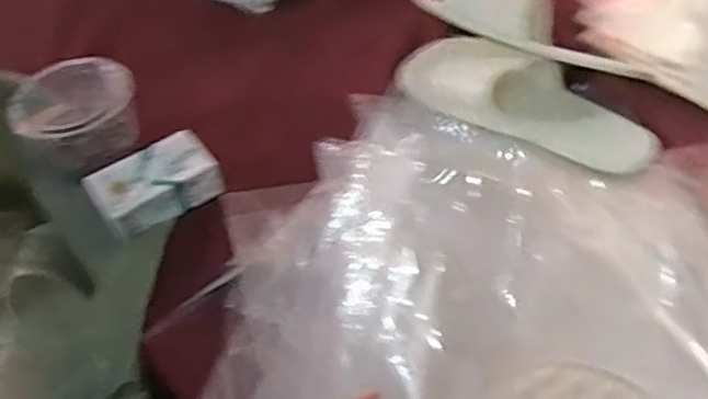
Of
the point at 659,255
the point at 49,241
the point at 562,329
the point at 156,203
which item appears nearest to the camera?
the point at 562,329

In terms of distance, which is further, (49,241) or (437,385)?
(49,241)

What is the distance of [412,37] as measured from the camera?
0.84 metres

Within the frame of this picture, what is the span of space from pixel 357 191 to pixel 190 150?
6.71 inches

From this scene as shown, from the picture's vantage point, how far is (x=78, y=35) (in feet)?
3.21

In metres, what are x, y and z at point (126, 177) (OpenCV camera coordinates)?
(-0.212, -0.021, 0.667)

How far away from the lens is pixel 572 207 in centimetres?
60.8

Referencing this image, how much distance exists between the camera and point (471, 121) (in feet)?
2.33

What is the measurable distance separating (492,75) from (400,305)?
266 mm

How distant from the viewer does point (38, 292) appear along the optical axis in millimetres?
716

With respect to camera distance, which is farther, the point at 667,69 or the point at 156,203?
the point at 667,69

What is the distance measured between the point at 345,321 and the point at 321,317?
1.9 centimetres

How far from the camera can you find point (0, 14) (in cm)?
100.5

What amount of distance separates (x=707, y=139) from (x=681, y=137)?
0.98 inches

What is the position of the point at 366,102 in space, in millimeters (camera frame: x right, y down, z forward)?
(13, -98, 724)

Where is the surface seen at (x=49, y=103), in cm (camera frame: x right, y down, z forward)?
(-30.9, -9.8, 72.6)

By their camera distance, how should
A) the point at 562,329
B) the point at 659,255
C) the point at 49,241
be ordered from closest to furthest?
1. the point at 562,329
2. the point at 659,255
3. the point at 49,241

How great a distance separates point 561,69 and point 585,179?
15.5 cm

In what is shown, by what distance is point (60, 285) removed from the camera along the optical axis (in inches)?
28.32

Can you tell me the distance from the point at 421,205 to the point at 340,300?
0.394ft

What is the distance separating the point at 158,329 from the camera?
602 mm

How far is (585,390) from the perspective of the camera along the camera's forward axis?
1.534 feet

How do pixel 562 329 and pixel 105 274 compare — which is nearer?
pixel 562 329
